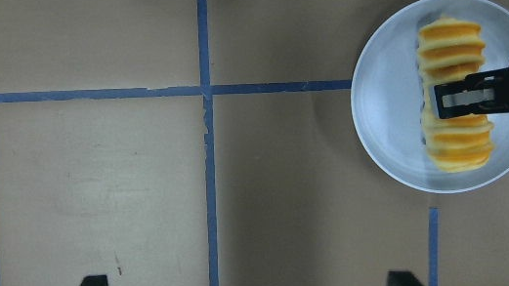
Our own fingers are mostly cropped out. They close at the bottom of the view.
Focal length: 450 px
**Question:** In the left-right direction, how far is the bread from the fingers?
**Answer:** Right 23.1 cm

